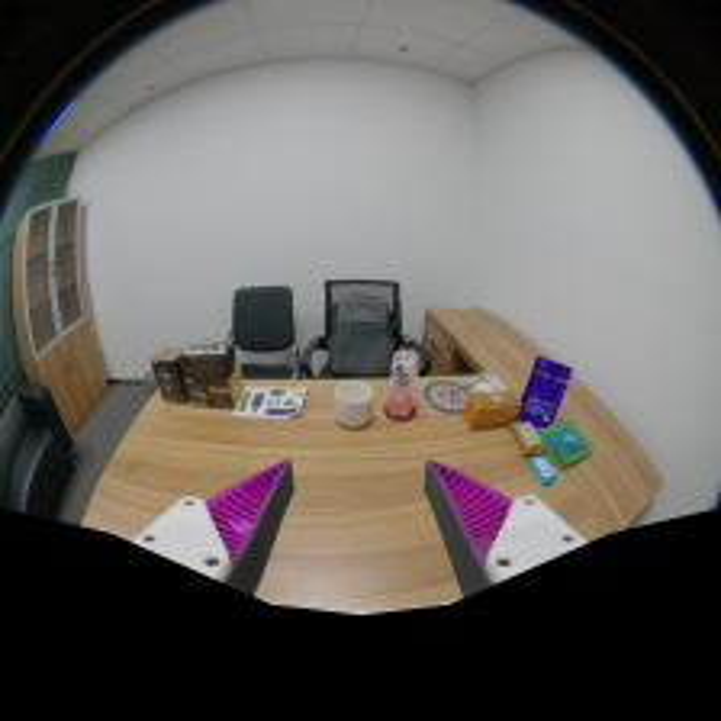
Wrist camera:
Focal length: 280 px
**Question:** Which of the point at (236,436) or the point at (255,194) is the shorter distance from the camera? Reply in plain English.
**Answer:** The closer one is the point at (236,436).

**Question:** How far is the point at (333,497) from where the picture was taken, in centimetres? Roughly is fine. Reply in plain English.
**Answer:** Around 50 cm.

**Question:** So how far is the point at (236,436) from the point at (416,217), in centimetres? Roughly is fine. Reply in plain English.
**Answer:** I'd say 168 cm.

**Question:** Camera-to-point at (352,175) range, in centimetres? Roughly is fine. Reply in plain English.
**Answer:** Somewhere near 150 cm.

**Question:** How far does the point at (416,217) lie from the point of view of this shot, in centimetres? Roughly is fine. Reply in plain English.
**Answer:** The point at (416,217) sits about 167 cm away.

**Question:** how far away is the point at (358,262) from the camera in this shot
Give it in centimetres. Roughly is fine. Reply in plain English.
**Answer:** It's roughly 178 cm from the lens.

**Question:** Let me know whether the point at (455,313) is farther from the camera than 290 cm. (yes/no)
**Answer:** No.

